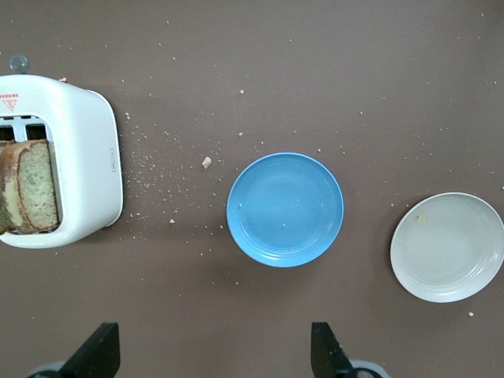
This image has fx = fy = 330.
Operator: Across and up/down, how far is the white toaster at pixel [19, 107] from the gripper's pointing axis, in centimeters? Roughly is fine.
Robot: It's 26 centimeters left and 16 centimeters up.
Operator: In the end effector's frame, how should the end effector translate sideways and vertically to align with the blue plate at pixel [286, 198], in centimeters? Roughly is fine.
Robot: Shift 9 centimeters right and 4 centimeters up.
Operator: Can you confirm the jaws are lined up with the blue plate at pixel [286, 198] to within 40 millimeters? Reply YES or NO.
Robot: NO
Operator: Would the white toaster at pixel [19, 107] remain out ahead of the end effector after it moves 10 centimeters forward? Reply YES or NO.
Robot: YES
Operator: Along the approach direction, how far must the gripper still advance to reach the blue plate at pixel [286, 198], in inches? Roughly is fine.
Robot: About 16 inches, forward only.
